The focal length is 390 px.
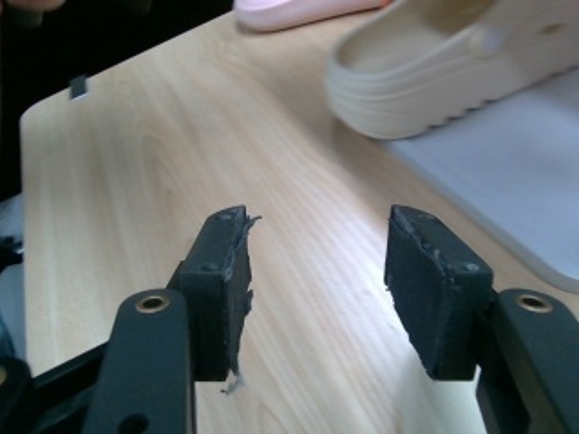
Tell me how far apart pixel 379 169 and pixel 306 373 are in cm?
15.1

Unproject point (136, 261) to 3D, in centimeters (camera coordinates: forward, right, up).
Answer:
(28.3, -11.0, -3.2)

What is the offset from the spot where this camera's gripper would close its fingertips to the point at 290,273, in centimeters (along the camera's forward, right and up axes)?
(13.5, -0.7, -2.9)

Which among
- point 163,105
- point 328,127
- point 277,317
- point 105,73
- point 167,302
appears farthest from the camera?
point 105,73

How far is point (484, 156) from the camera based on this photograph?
0.847 ft

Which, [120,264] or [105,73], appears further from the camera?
[105,73]

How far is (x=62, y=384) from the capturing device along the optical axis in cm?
6.1

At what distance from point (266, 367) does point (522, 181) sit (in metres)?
0.188

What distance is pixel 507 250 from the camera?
22.5cm

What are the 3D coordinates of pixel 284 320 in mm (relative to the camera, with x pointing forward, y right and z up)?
(229, -3, -61)

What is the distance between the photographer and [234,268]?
0.249 ft

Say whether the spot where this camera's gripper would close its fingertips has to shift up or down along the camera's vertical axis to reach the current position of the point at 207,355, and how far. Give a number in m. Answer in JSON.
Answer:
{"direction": "down", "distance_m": 0.019}

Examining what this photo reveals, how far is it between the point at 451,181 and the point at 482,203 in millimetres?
24

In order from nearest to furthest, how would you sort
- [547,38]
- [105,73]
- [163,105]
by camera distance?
[547,38]
[163,105]
[105,73]

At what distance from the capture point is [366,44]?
28.9cm

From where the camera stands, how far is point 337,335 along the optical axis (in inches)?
8.54

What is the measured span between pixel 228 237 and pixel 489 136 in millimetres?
244

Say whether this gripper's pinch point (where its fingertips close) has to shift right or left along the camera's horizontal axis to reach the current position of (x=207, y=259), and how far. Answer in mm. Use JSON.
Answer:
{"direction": "left", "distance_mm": 24}

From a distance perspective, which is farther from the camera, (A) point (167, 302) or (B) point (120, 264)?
(B) point (120, 264)

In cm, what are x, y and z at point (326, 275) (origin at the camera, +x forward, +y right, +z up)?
(24.1, 2.3, -3.6)

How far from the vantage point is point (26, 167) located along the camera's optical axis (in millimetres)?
393

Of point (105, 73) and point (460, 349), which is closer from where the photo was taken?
point (460, 349)

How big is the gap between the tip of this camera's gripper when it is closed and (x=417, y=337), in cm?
4.0

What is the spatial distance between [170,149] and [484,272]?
0.328 meters

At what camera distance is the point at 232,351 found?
7.6 cm

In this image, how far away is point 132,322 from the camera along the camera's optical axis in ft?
0.207

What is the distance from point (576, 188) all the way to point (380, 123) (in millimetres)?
121
